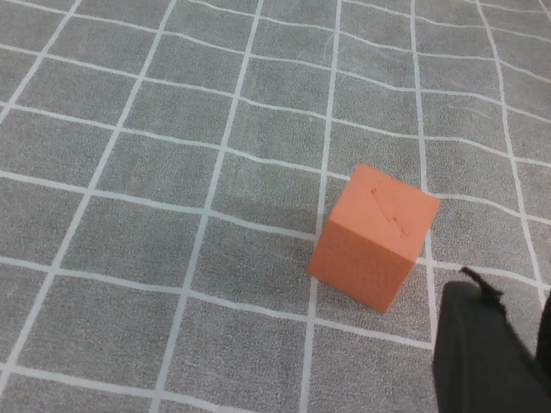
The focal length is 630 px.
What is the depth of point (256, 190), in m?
0.279
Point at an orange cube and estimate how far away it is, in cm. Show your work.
Location: (375, 236)
Edge pixels: (345, 293), (401, 181)
Apparent size = √((401 - 345)² + (293 - 181)²) = 125 px
Physical size ≈ 4.9 cm
Distance = focal length × physical size / apparent size = 630 × 4.9 / 125 = 24.7 cm
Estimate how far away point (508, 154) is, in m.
0.332
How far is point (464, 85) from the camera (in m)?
0.370
